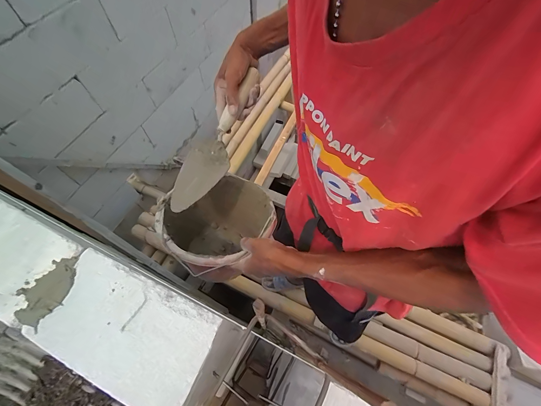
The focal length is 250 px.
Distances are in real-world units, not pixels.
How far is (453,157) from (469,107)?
0.100 feet

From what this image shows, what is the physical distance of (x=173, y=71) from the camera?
1476 millimetres

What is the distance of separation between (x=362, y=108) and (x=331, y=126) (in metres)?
0.04

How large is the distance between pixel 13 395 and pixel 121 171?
5.430 ft

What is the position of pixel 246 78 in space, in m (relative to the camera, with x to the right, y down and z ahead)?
(-0.046, -0.238, 0.479)

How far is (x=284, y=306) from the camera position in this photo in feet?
3.81

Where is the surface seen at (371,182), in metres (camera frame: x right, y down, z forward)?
(0.087, -0.018, 0.216)

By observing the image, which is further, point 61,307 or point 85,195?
point 85,195

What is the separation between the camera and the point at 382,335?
112.3 cm

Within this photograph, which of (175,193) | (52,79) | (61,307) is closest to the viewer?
(61,307)

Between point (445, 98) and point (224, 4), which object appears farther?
point (224, 4)

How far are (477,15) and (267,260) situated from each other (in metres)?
0.34

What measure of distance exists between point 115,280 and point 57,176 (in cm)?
107.4

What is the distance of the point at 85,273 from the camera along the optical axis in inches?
11.05

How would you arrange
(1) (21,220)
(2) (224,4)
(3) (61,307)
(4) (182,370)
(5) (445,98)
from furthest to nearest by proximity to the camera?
(2) (224,4) > (1) (21,220) > (3) (61,307) > (4) (182,370) > (5) (445,98)

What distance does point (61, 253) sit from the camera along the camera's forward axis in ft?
0.95

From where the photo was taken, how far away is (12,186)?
3.092 feet

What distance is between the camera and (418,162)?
6.53 inches

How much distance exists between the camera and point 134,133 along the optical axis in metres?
1.37

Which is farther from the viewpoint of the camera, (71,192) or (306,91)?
(71,192)

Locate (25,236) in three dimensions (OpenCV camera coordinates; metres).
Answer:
(-0.294, 0.040, 0.300)

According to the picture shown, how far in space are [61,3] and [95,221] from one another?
92.6 cm

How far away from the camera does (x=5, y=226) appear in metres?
0.30
